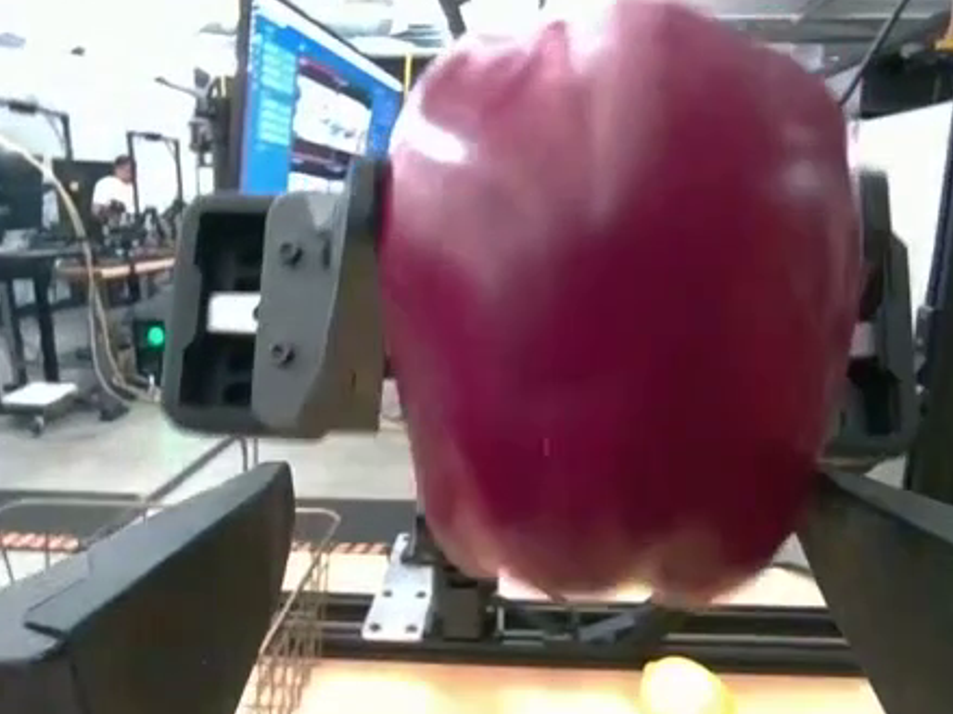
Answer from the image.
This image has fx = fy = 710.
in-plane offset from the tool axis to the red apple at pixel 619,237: 5 millimetres right, 44 millimetres up
